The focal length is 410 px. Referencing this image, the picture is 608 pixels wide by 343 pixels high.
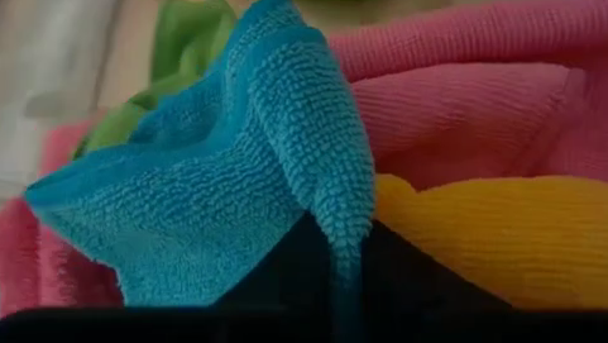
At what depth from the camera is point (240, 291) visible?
64 millimetres

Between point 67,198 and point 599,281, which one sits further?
point 67,198

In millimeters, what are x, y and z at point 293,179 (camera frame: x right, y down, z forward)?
(-2, 2, 95)

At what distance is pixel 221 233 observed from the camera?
114mm

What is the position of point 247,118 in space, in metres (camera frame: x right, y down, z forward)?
(-0.015, -0.014, 0.105)

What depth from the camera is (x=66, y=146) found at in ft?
0.683

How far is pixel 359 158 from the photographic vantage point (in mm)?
92

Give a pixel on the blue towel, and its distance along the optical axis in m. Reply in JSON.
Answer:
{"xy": [216, 168], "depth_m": 0.108}

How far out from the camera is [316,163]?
0.302 feet

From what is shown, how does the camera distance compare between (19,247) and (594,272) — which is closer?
(594,272)

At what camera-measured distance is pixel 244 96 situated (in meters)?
0.106

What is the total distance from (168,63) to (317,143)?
0.155 metres

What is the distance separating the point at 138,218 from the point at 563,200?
0.375 ft

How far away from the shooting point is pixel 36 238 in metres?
0.196

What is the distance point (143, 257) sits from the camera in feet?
0.429

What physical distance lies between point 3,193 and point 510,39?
0.361 metres

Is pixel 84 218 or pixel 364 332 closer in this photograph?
pixel 364 332
